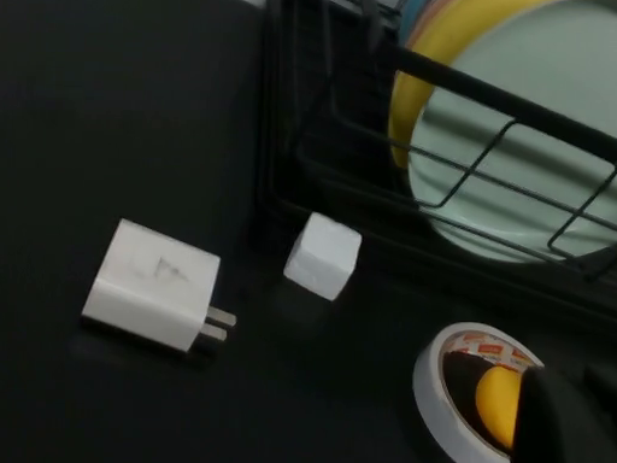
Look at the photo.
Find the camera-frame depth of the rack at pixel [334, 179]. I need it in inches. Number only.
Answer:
18.5
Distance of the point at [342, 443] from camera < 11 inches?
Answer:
no
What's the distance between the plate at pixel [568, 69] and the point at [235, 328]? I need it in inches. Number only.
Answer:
10.9
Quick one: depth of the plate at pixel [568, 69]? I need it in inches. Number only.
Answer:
18.9
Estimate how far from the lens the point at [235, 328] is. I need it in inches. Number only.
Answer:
15.2
